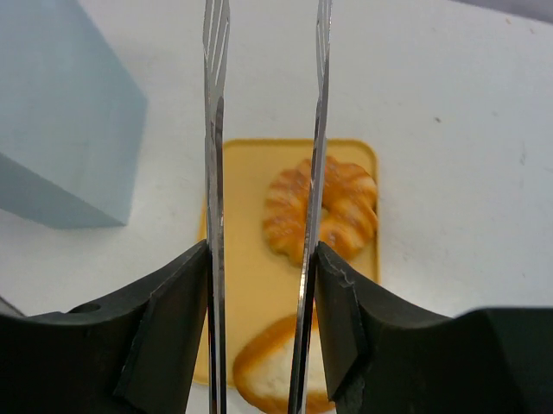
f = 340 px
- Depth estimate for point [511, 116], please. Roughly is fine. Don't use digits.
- Seventeen inches
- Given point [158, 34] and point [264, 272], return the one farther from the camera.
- Point [158, 34]
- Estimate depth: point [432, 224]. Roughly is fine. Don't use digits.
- Sixteen inches
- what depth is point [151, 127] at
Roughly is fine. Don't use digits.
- Twenty inches
